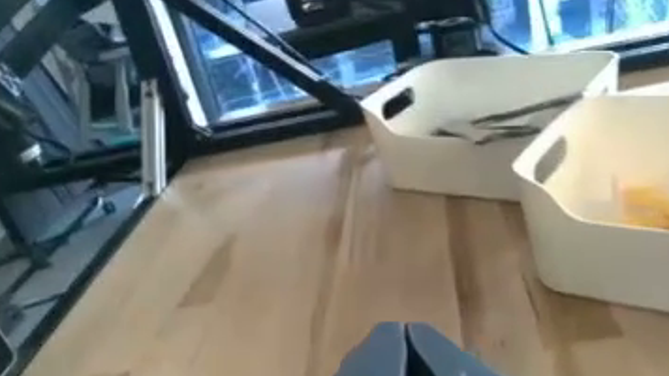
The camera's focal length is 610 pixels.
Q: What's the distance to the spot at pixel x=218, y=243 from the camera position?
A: 555 millimeters.
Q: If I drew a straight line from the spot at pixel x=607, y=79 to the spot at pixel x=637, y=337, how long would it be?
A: 222 millimeters.
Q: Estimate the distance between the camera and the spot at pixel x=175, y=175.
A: 759 millimeters.
